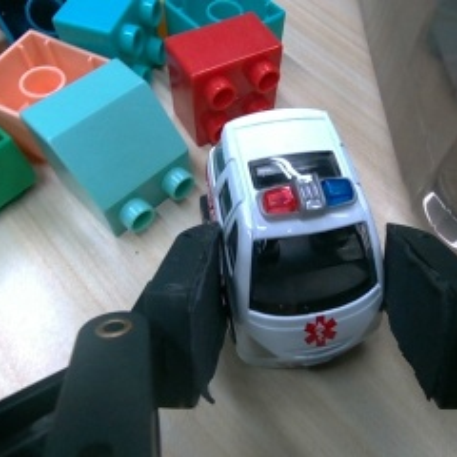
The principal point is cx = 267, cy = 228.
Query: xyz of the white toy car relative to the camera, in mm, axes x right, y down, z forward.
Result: (4, -5, 78)
